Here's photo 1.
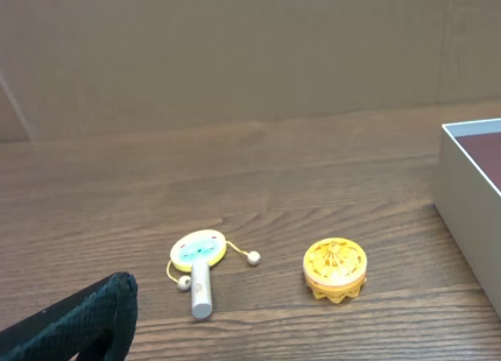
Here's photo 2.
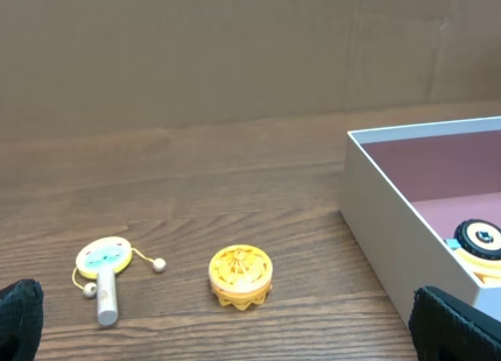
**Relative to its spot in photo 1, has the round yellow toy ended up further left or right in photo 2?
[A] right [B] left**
B

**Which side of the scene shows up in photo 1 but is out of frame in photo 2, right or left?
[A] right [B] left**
B

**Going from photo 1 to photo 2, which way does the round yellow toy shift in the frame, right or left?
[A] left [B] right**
A

